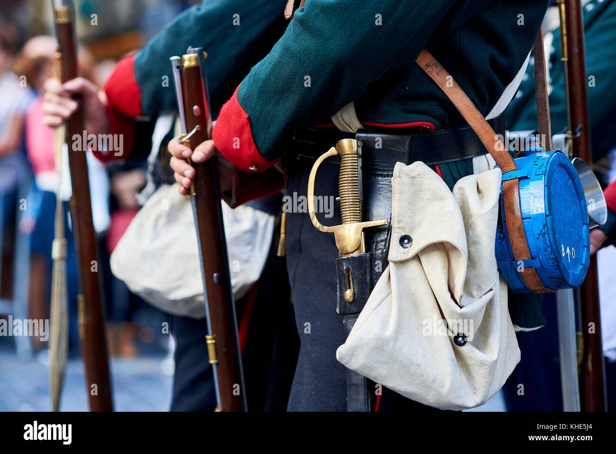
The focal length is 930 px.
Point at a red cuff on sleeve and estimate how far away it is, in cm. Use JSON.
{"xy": [121, 108], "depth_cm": 134.1}
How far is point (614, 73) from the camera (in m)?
1.357
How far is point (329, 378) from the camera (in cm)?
95.9
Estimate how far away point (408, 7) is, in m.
0.880
